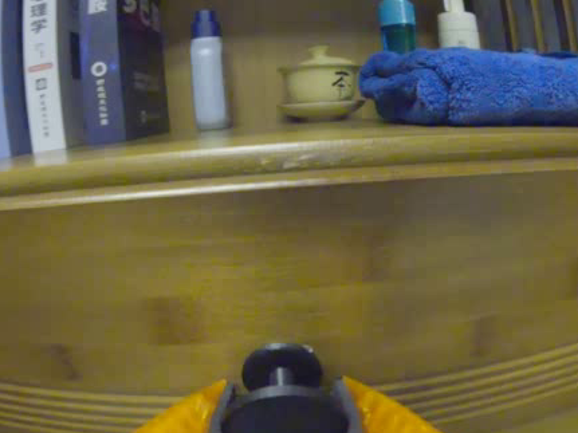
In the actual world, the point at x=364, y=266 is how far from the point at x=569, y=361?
123 millimeters

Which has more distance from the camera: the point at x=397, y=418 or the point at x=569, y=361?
The point at x=569, y=361

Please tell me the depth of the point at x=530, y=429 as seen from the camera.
175 millimeters

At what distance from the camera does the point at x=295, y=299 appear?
151 millimeters

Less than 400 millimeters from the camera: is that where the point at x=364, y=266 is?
Yes

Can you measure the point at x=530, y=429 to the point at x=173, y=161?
223 millimeters

